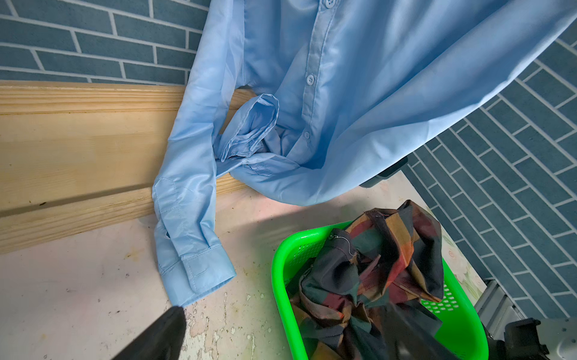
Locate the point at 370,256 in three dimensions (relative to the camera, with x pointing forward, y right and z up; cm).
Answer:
(34.3, 14.9, -10.1)

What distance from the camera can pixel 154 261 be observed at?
0.988 feet

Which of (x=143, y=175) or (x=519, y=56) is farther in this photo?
(x=143, y=175)

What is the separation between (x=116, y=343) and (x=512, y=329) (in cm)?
67.5

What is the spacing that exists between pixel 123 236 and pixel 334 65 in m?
0.376

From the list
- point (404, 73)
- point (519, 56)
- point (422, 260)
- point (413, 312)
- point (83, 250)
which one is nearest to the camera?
point (519, 56)

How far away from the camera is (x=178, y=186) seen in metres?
0.280

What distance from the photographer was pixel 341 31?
0.243 m

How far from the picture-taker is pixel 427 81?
19.4cm

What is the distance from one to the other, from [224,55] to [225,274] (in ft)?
0.971

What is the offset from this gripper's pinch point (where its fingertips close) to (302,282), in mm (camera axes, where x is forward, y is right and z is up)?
(198, 30, -72)

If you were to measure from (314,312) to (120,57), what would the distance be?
539mm

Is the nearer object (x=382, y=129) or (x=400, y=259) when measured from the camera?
(x=382, y=129)

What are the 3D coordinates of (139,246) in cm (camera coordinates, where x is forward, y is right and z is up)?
(30.2, -21.3, -7.5)

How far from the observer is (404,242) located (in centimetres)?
32.7

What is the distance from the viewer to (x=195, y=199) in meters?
0.286

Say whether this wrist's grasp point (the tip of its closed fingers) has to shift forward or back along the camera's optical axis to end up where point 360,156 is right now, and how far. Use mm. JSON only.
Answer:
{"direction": "forward", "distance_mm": 138}

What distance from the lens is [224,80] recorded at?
12.59 inches

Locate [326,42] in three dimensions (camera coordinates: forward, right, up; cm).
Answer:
(25.1, 5.6, 17.5)

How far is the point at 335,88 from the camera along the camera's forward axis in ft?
0.938

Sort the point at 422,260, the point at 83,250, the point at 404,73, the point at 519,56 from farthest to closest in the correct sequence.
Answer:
the point at 422,260
the point at 83,250
the point at 404,73
the point at 519,56

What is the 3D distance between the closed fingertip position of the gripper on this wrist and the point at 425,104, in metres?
0.220

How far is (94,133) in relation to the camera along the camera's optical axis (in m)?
0.350

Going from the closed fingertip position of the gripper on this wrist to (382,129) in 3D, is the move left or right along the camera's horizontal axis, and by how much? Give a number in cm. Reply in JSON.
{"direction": "right", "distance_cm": 11.1}

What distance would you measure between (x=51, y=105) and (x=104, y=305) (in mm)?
317

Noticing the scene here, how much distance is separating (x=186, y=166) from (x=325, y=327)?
0.282 meters

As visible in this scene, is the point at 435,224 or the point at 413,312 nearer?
the point at 413,312
